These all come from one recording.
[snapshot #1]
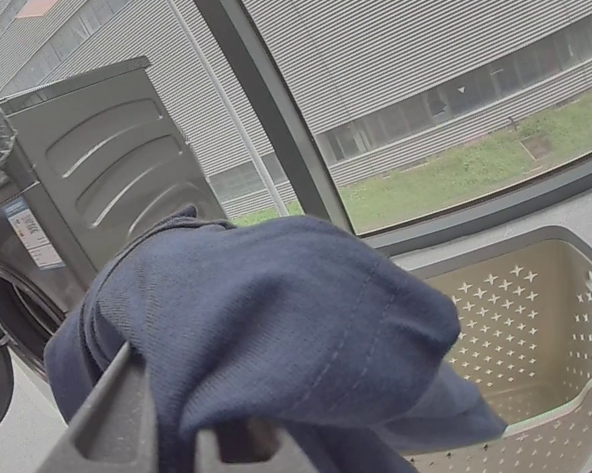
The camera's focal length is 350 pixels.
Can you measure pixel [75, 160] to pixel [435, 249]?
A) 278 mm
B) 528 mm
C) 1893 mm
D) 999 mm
D) 999 mm
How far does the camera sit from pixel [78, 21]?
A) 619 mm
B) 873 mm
B) 873 mm
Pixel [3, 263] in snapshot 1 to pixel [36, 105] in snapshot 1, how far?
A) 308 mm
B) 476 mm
A) 308 mm
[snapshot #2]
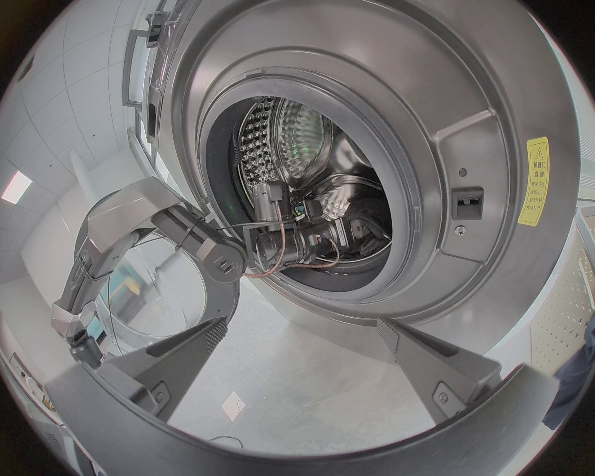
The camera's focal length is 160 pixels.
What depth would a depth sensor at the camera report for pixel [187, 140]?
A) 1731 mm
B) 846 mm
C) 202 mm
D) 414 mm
C) 202 mm
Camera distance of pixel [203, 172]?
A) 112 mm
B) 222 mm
B) 222 mm
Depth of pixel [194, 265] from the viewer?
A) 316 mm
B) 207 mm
A) 316 mm
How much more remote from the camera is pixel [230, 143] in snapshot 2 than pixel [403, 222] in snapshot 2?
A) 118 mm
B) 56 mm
A) 118 mm
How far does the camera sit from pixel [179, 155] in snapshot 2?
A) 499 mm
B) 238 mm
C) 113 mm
B) 238 mm
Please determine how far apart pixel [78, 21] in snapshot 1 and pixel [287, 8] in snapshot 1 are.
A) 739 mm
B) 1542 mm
A) 739 mm
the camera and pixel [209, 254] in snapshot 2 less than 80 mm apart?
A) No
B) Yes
A) No
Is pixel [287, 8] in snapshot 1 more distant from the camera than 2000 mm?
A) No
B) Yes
A) No
